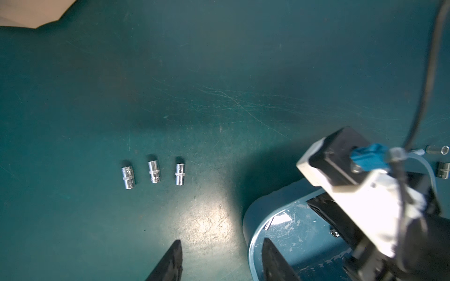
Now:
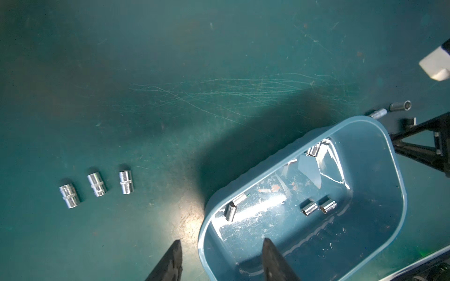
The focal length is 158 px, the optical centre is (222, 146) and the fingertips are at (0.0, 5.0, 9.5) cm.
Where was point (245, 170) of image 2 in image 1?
[286, 183]
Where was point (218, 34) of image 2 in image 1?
[284, 55]
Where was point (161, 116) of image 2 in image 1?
[221, 119]
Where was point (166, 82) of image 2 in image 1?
[231, 90]
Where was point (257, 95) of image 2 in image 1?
[309, 116]
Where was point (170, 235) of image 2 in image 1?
[206, 232]
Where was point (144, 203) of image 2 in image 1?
[190, 197]
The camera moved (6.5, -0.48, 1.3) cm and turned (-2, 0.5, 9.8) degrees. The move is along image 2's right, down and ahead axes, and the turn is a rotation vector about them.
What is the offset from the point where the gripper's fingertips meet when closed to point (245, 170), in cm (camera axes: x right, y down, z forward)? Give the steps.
Same point in image 1: (286, 183)
Lens distortion: small
Without the rotation = (286, 183) rotated by (2, -0.5, -9.8) degrees = (289, 166)
Disparity in x = 289 - 245 = 44 px
Pixels from centre = 289 - 222 = 67 px
Depth = (focal length × move right - pixels from centre × move ahead) / disparity = (158 × 6.5 - 67 × 1.3) / 44 = (1027 - 87.1) / 44 = 939.9 / 44 = 21.4 cm
Right of the camera ≈ 3.1 cm
Down from the camera ≈ 3.0 cm
From the fingertips = (right, down, depth) - fingertips = (3.1, 3.0, 21.4) - (0.0, 5.0, 9.5) = (3.1, -2.0, 11.9) cm
Would the fingertips close on that exact spot? no
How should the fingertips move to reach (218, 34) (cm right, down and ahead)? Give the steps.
Same point in image 1: (284, 55)
Lens distortion: small
Without the rotation = (284, 55) rotated by (2, -0.5, -9.8) degrees = (267, 38)
Disparity in x = 267 - 218 = 49 px
Pixels from centre = 267 - 222 = 45 px
Depth = (focal length × move right - pixels from centre × move ahead) / disparity = (158 × 6.5 - 45 × 1.3) / 49 = (1027 - 58.5) / 49 = 968.5 / 49 = 19.8 cm
Right of the camera ≈ -0.6 cm
Down from the camera ≈ -13.3 cm
From the fingertips = (right, down, depth) - fingertips = (-0.6, -13.3, 19.8) - (0.0, 5.0, 9.5) = (-0.6, -18.3, 10.3) cm
Would the fingertips close on that exact spot? no
